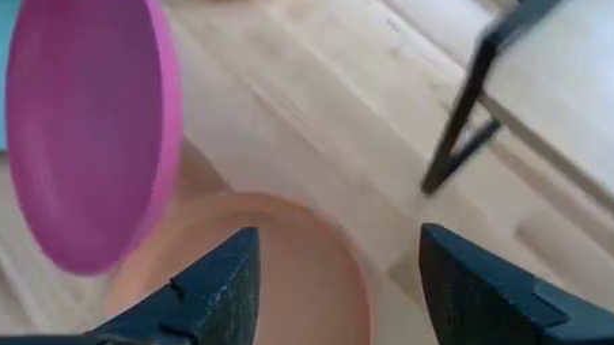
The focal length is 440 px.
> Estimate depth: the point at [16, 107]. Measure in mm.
approx. 299 millimetres
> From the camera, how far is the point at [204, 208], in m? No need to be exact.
approx. 0.34 metres
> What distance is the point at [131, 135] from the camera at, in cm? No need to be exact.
approx. 25 centimetres
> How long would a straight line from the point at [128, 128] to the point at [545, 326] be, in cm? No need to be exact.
approx. 23 centimetres
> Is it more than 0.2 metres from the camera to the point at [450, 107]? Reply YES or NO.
YES
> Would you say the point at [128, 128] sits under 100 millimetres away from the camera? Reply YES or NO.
NO
